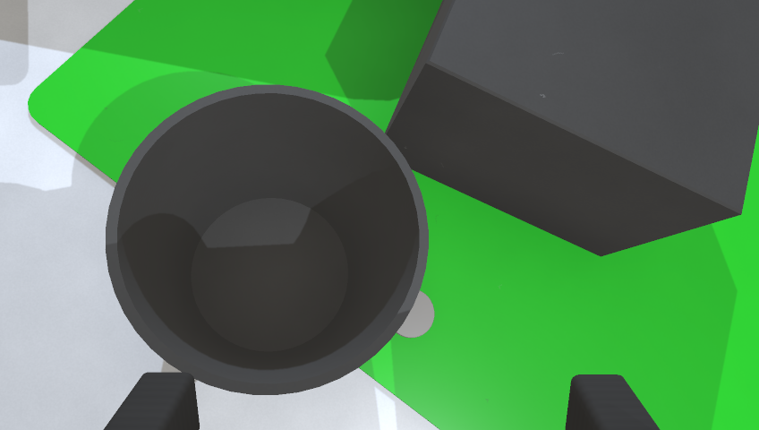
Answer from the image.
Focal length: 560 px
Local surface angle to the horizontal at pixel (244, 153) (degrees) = 85
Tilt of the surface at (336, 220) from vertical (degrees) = 15
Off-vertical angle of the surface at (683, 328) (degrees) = 90
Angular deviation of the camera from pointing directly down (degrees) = 18
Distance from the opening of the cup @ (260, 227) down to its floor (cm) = 8.0
